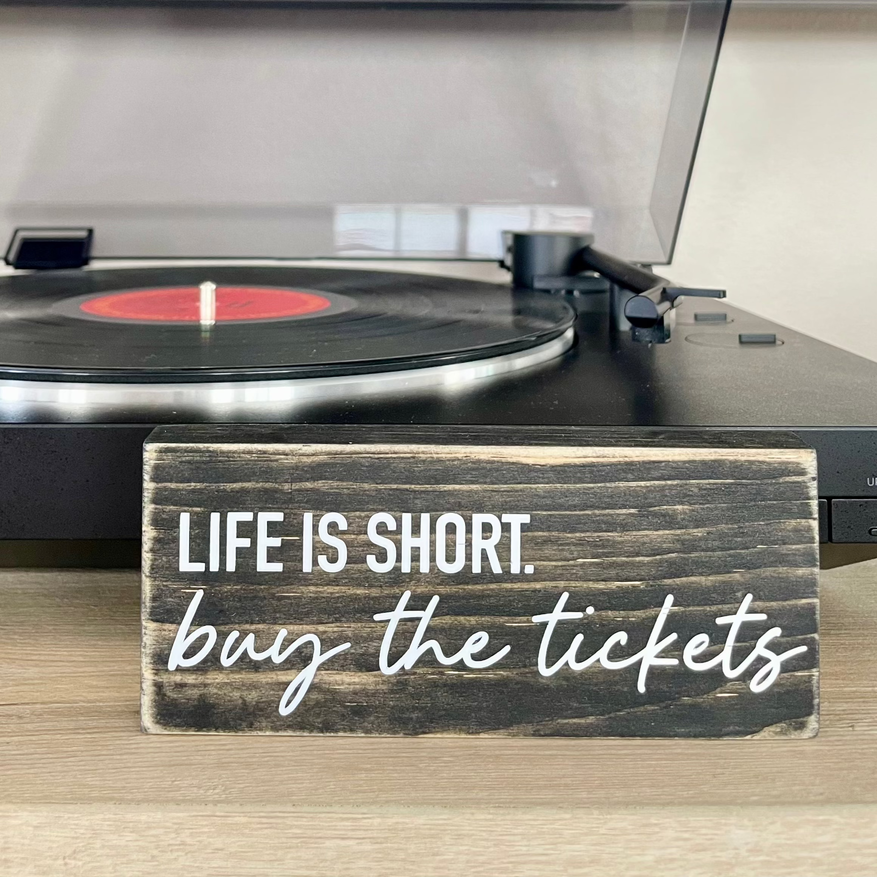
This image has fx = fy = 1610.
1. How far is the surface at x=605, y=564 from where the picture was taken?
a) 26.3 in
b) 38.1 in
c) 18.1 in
c) 18.1 in
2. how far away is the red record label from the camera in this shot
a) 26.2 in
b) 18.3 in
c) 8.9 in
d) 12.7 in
a) 26.2 in
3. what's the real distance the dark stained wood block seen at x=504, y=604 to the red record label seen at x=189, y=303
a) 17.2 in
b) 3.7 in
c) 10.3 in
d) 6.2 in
c) 10.3 in
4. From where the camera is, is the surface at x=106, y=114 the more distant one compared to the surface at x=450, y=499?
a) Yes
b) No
a) Yes
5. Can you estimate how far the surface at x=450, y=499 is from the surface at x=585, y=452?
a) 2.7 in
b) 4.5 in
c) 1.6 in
c) 1.6 in
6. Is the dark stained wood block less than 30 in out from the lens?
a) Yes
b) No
a) Yes
